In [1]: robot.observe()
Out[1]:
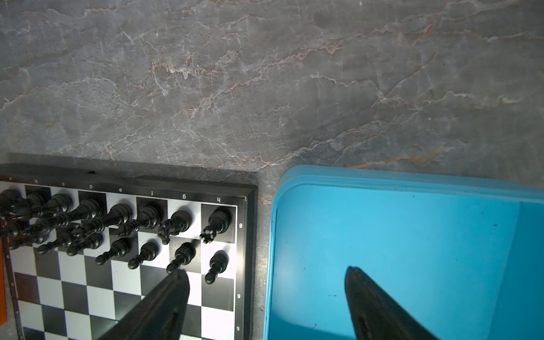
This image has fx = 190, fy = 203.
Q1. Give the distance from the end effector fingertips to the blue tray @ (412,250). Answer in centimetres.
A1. approx. 13.9 cm

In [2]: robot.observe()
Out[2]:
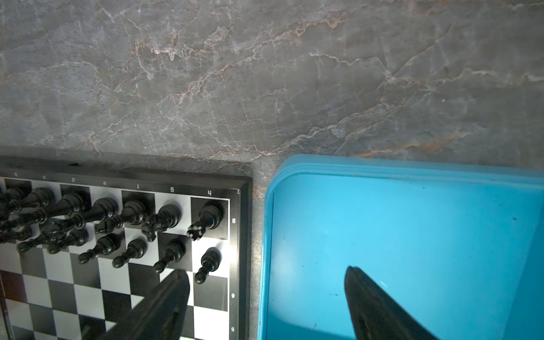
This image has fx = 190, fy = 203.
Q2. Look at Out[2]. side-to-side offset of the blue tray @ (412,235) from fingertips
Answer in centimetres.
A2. right by 11.3 cm

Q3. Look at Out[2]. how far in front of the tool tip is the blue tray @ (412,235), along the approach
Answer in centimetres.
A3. approx. 4.4 cm

